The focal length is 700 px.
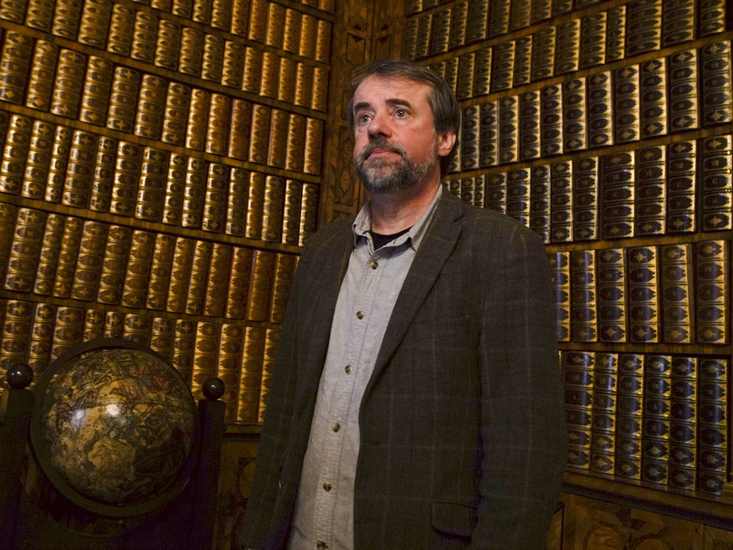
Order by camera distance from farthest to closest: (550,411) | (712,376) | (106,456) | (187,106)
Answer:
(187,106)
(712,376)
(106,456)
(550,411)

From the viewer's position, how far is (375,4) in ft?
13.9

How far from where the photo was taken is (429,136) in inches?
65.2

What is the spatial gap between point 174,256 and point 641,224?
2.15 metres

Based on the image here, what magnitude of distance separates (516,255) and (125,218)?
8.08ft

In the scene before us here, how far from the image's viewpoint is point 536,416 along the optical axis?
1.30m

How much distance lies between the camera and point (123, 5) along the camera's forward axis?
343 centimetres

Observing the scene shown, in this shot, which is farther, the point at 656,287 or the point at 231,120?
the point at 231,120

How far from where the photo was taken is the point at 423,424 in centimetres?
137

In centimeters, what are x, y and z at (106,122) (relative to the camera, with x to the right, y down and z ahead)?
(-127, -74, 334)

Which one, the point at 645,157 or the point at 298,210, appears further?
the point at 298,210

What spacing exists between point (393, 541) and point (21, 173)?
2.59 m

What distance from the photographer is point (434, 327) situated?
4.63 ft

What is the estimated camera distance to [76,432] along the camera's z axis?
88.2 inches

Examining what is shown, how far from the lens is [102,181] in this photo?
330 centimetres

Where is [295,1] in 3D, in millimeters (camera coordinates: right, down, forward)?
(-408, -1562, 3990)

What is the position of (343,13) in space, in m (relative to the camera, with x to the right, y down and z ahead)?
(-0.14, -1.53, 4.11)

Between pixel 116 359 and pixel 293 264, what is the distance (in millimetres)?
1471

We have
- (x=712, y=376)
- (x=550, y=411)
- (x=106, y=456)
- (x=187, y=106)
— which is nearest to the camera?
(x=550, y=411)

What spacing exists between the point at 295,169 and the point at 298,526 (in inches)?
104

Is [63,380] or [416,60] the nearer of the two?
[63,380]

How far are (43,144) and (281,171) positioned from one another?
1217 millimetres

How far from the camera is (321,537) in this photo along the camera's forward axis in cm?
142
